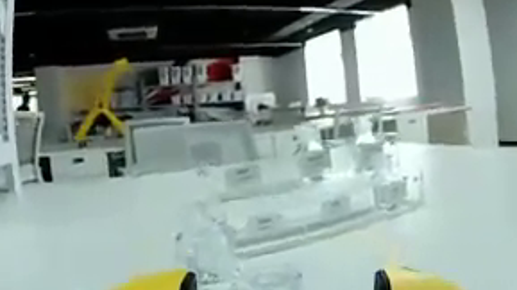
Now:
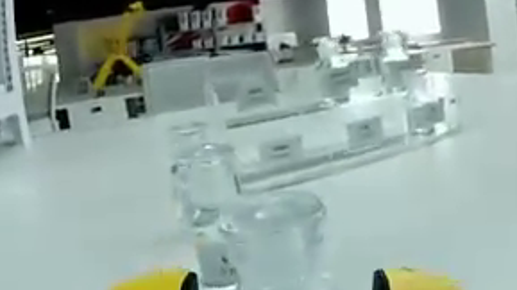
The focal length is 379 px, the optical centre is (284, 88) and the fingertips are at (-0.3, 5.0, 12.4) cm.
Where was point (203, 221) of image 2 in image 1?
[208, 281]
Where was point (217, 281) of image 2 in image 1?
out of view
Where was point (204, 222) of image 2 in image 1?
[209, 282]
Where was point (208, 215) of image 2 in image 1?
[212, 278]
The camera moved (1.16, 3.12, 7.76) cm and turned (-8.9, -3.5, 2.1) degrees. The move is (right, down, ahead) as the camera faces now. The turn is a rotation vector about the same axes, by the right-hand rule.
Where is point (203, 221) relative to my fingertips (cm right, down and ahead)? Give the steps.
Match in image 1: (208, 281)
Lens distortion: too large to triangulate
Depth ≈ 21.8 cm
Right of the camera ≈ -5.0 cm
Down from the camera ≈ 8.1 cm
From the fingertips = (right, down, depth) - fingertips = (-5.0, 8.1, 21.8) - (-0.3, 5.0, 12.4) = (-4.7, 3.1, 9.4) cm
Would the fingertips close on that exact spot? no
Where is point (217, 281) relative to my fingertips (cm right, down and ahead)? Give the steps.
Match in image 1: out of view, so can't triangulate
Depth ≈ 20.9 cm
Right of the camera ≈ -4.1 cm
Down from the camera ≈ 11.9 cm
From the fingertips = (right, down, depth) - fingertips = (-4.1, 11.9, 20.9) - (-0.3, 5.0, 12.4) = (-3.8, 6.9, 8.5) cm
Would the fingertips close on that exact spot? no
